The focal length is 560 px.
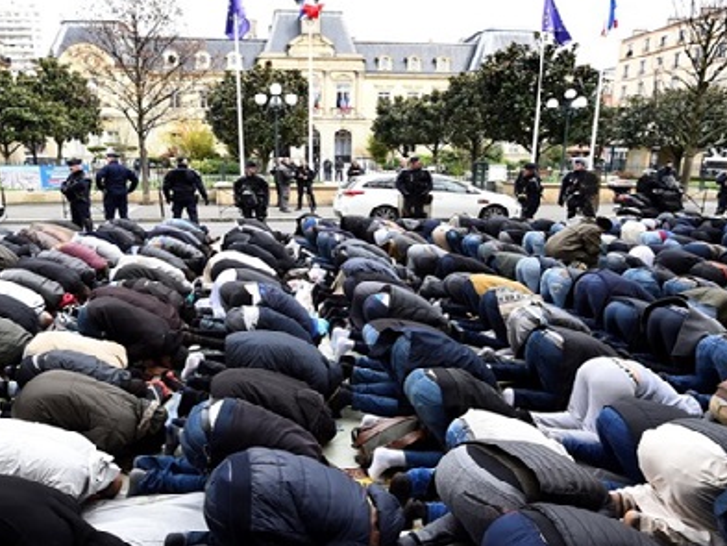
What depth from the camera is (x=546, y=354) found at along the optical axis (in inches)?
166

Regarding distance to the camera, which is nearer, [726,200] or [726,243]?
[726,243]

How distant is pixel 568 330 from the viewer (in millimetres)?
4350

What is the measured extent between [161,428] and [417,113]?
36763mm

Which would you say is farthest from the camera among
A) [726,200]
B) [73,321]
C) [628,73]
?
[628,73]

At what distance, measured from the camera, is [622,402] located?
3268 millimetres

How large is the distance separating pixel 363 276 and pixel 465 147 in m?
32.6

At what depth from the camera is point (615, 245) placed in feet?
26.9

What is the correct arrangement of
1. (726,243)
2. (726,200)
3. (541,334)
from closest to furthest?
(541,334)
(726,243)
(726,200)

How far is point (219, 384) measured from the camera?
320 cm

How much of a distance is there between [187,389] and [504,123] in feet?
80.7

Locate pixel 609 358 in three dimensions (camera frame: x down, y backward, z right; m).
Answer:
(0.56, -3.85, 1.61)

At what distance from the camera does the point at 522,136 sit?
1054 inches

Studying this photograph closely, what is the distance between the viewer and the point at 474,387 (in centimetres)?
343

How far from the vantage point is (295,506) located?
2189 millimetres

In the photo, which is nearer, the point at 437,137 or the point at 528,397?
the point at 528,397

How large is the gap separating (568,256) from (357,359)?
4367mm

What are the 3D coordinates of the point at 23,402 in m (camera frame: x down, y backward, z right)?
(0.71, -2.96, -1.88)

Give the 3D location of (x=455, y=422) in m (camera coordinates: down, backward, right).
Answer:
(0.81, -3.11, 0.49)

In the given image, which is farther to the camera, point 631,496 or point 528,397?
point 528,397

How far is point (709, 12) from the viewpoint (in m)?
20.4

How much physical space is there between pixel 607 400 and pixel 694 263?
14.7 ft

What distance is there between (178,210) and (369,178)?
4753 millimetres
